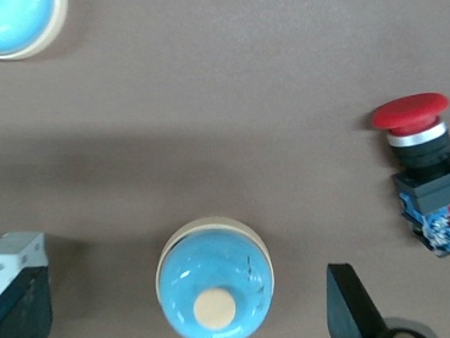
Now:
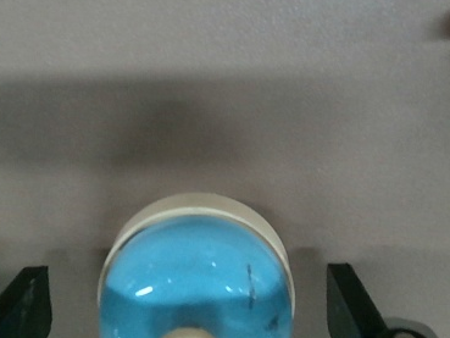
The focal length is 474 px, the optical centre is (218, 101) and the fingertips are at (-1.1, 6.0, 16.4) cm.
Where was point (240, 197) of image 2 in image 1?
[243, 219]
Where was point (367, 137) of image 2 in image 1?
[318, 185]
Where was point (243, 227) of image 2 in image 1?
[245, 237]
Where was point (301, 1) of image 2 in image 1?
[281, 105]
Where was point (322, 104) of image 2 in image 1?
[292, 165]
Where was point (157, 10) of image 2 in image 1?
[197, 107]
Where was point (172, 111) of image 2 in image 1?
[205, 167]
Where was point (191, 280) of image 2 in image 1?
[216, 263]
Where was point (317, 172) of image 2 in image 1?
[288, 205]
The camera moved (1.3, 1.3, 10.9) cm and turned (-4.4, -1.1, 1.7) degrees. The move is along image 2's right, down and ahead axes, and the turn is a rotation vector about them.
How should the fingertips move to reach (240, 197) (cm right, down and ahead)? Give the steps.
In image 1: (243, 219)
Lens distortion: small, but the point shifts too little to triangulate reliably
Depth by eye: about 15.9 cm
Right of the camera = (x - centre x) * depth / focal length = (240 - 218) * 15.9 / 474 = 0.7 cm
Down from the camera = (y - centre y) * depth / focal length = (197 - 101) * 15.9 / 474 = 3.2 cm
Offset = (right, down, depth) - fingertips = (0.7, 3.2, 15.9) - (-1.1, 6.0, 16.4) = (1.8, -2.8, -0.5) cm
If I closed now, would that point be between the fingertips? no
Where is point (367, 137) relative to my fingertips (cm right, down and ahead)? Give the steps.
In image 1: (318, 185)
Lens distortion: small
Without the rotation = (318, 185) rotated by (4.4, 1.1, -1.7) degrees = (328, 145)
Shift in x = 328 - 367 = -39 px
Pixels from centre = 328 - 218 = 110 px
Depth = (focal length * move right - pixels from centre * move ahead) / shift = (474 * 1.3 - 110 * 10.9) / (-39) = (616.2 - 1199) / (-39) = -582.8 / (-39) = 14.9 cm
Right of the camera = (x - centre x) * depth / focal length = (367 - 218) * 14.9 / 474 = 4.7 cm
Down from the camera = (y - centre y) * depth / focal length = (137 - 101) * 14.9 / 474 = 1.1 cm
Offset = (right, down, depth) - fingertips = (4.7, 1.1, 14.9) - (-1.1, 6.0, 16.4) = (5.8, -4.9, -1.5) cm
If I closed now, would that point be between the fingertips? no
